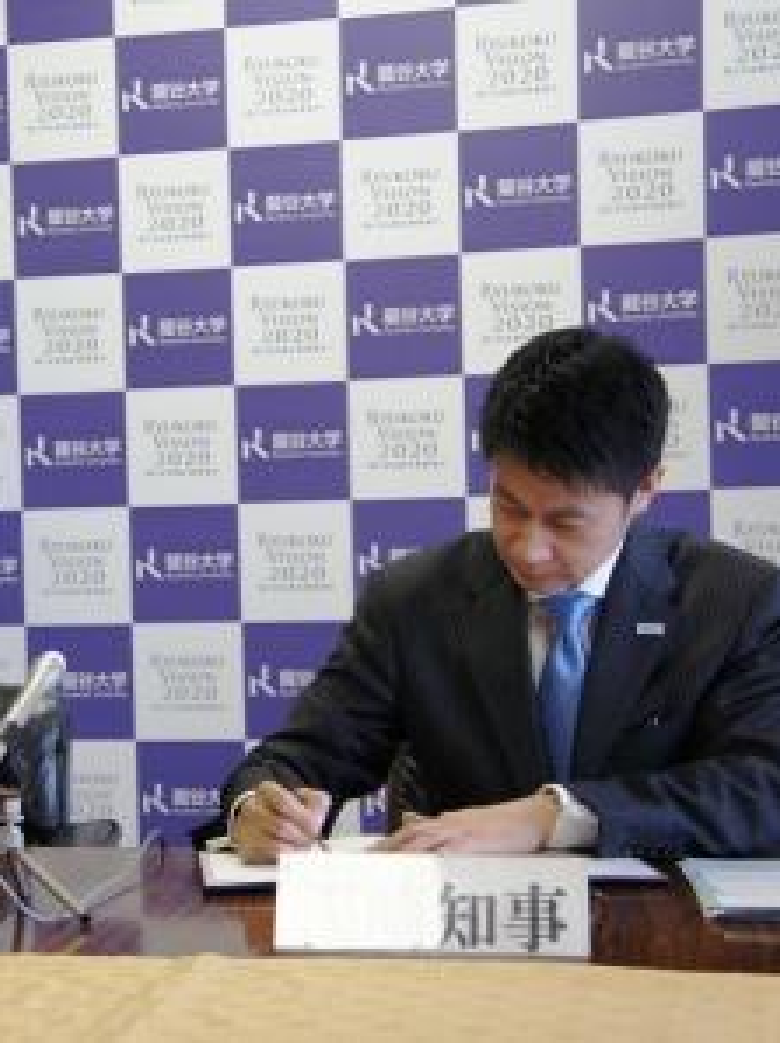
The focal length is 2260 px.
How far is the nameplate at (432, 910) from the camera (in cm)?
169.0
